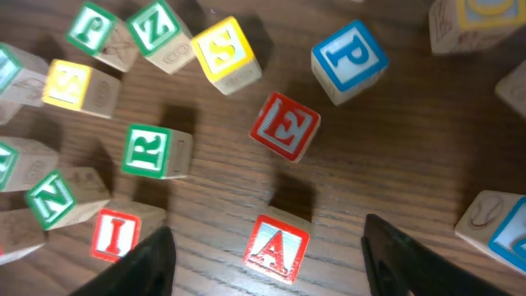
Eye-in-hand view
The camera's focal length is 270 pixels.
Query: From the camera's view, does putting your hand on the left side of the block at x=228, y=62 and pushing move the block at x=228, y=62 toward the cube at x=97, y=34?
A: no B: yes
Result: A
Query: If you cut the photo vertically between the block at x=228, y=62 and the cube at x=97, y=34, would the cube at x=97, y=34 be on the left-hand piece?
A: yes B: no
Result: A
